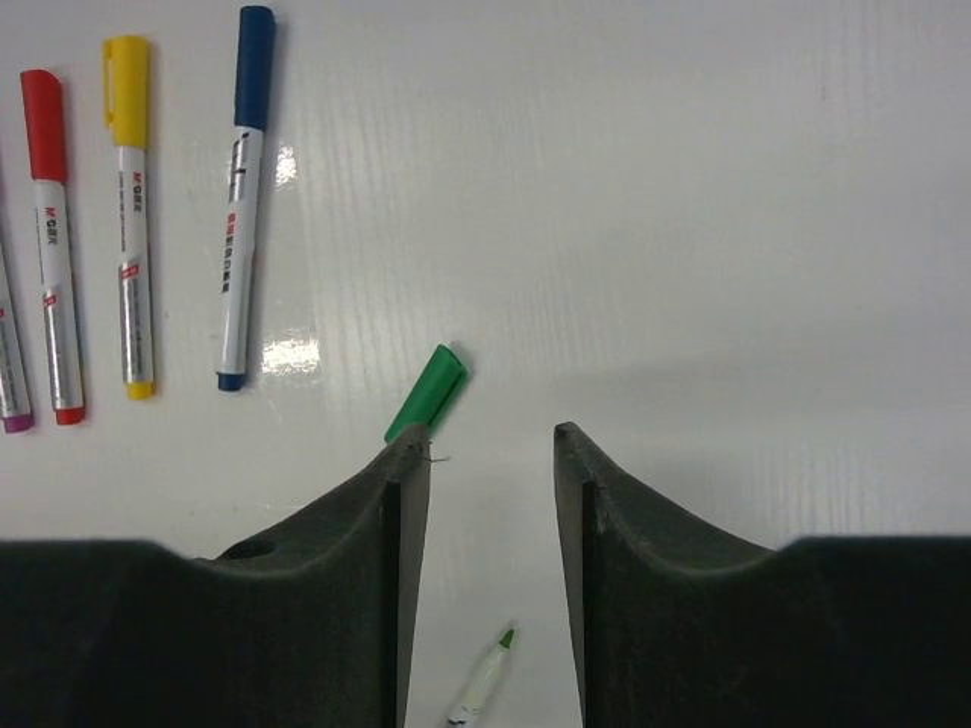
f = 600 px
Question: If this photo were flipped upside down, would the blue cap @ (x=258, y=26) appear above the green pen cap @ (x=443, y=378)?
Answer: no

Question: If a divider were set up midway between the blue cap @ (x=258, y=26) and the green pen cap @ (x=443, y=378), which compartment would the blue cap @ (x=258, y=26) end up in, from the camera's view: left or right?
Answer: left

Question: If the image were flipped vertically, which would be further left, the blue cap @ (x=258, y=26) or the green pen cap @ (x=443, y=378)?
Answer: the blue cap

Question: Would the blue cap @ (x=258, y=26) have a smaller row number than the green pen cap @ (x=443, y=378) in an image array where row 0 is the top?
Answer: yes

